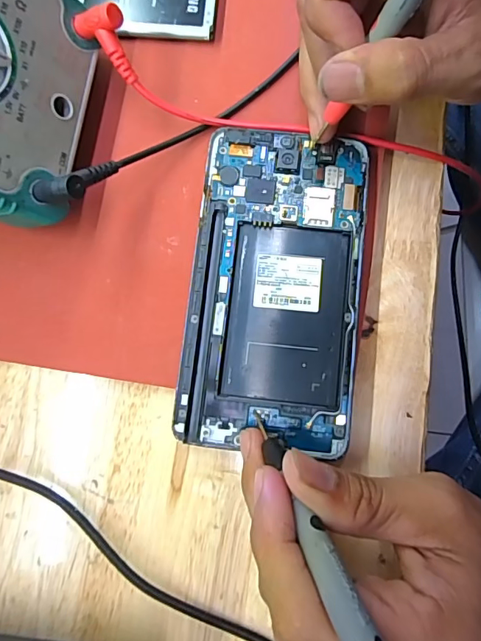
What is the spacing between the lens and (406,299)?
0.222m

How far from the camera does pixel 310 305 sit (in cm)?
21.5

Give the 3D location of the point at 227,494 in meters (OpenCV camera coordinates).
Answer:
(-0.004, 0.076, 0.222)

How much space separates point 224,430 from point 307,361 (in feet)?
0.157

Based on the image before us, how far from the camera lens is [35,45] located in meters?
0.189

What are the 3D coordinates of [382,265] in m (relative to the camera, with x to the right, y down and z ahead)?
(0.071, -0.029, 0.224)

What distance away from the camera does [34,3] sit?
0.611ft

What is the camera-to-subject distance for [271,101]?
22.2cm

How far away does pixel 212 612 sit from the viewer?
0.719 ft

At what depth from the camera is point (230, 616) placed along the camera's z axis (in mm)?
219

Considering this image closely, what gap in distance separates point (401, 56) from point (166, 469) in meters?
0.198

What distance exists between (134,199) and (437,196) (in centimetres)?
15.1

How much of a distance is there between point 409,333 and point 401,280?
26mm

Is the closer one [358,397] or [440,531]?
[440,531]

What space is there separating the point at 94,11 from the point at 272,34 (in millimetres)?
89

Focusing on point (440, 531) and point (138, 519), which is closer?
point (440, 531)

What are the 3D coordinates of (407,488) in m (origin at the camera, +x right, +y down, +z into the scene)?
(0.061, 0.058, 0.171)

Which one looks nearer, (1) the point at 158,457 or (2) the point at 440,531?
(2) the point at 440,531

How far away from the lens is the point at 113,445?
22.9 cm

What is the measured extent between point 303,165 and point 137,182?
8.2 cm

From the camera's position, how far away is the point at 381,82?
0.159 m
